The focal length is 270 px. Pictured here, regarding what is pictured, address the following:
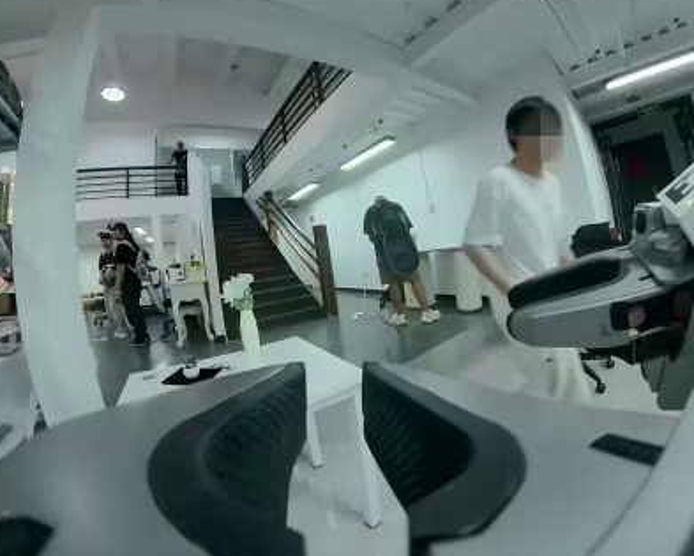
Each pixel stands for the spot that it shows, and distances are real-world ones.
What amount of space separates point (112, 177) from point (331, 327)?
20.113 ft

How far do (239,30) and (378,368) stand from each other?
6.578ft

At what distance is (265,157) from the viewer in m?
5.049

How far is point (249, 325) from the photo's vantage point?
1117mm

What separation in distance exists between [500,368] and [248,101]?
7.344m

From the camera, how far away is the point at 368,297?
14.672 feet

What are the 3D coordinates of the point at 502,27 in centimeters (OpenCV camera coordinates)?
(141.0, -207.9, 151.2)

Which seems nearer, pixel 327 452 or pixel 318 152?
pixel 327 452

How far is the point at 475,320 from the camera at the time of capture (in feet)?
8.798

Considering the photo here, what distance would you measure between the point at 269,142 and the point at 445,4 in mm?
4211

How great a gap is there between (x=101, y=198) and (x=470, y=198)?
7287mm

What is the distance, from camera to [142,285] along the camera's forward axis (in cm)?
307.1

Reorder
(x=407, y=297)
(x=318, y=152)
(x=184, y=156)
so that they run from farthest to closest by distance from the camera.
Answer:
(x=184, y=156), (x=318, y=152), (x=407, y=297)

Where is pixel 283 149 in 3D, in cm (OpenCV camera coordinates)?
(-105.3, -212.9, 399.7)

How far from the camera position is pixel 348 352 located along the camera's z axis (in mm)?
2425

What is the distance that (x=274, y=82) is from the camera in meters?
5.020

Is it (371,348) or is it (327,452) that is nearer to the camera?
(327,452)

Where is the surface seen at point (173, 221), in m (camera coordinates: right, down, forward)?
(-4.091, -1.228, 5.466)

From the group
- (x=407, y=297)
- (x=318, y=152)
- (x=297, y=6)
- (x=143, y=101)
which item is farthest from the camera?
(x=143, y=101)

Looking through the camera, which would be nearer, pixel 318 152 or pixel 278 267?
pixel 318 152

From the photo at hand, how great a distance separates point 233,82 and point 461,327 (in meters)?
6.676

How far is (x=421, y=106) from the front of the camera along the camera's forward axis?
115.67 inches

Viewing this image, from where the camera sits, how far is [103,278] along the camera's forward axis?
3089 millimetres
